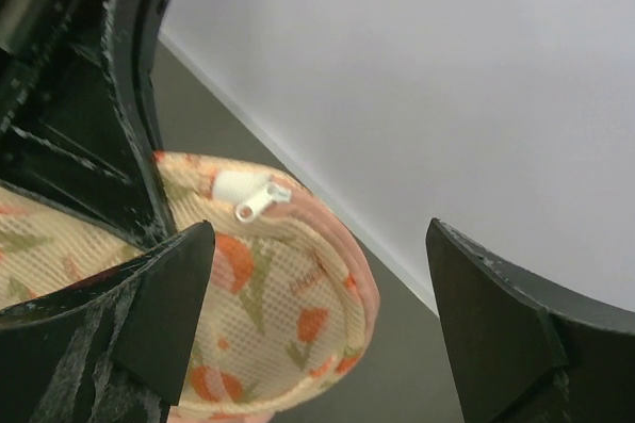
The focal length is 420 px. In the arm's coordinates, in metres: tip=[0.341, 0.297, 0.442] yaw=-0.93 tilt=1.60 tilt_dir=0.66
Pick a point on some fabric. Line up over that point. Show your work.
Fabric: pixel (286, 325)
Going straight down, the gripper lands at: (250, 310)
Error right in the image ≈ 0.022 m
Error up in the image ≈ -0.001 m
Image right, in the arm's axes = (cos(yaw), sin(yaw)) = (cos(-0.93), sin(-0.93)) = (0.598, -0.802)
Image up, in the arm's axes = (-sin(yaw), cos(yaw)) = (0.802, 0.598)
Move = error right * image right + error up * image up = 0.022 * (0.598, -0.802) + (-0.001) * (0.802, 0.598) = (0.012, -0.018) m
New position = tip + move = (0.341, 0.297) + (0.012, -0.018) = (0.353, 0.279) m
Distance to move = sqrt(0.012^2 + (-0.018)^2) = 0.022 m
Lined up before moving (within 0.02 m)? 0.022 >= 0.02, so no
